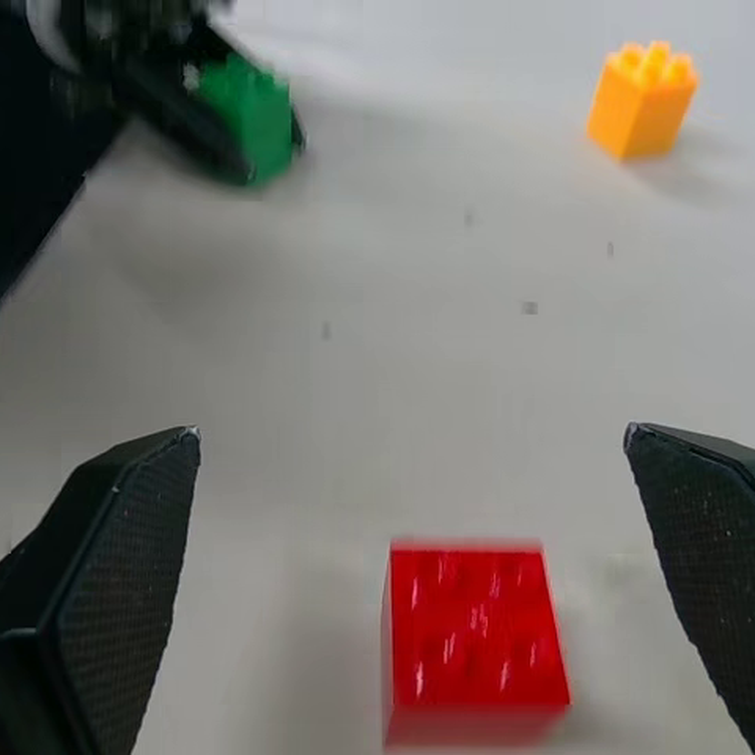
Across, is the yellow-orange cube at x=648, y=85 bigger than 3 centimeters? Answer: Yes.
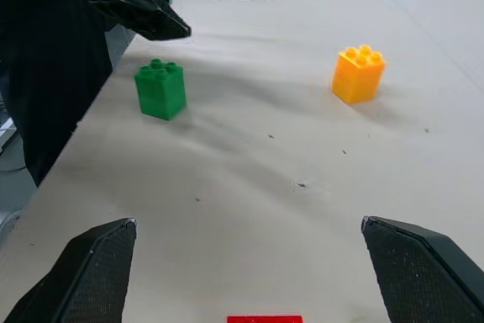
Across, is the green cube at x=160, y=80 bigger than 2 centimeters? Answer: Yes.
